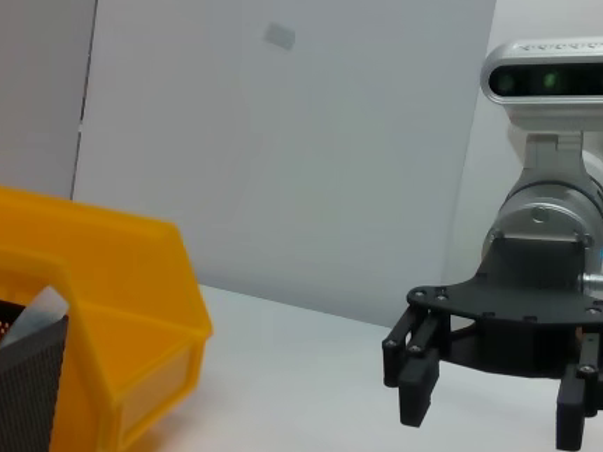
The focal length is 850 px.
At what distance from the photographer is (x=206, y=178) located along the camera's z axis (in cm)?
87.8

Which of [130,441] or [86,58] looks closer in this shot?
[130,441]

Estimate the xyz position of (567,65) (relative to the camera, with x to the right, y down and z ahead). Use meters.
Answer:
(0.122, -0.074, 0.396)

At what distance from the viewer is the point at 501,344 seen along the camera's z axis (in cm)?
39.6

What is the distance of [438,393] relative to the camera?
2.164ft

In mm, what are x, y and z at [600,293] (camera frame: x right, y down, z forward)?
(143, 32, 414)

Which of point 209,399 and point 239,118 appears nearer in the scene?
point 209,399

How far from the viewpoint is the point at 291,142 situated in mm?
858

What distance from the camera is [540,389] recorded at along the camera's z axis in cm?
71.2

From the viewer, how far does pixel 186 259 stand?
20.46 inches

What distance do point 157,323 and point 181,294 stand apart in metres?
0.02

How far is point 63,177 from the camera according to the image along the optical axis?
878mm

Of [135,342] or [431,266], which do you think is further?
[431,266]

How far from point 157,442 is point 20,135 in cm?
39.6

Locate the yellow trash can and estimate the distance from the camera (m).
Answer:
(100, 286), 0.527 m

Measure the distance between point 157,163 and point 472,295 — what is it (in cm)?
53.2

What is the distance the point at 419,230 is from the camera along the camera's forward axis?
847mm

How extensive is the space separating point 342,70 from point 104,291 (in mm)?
402
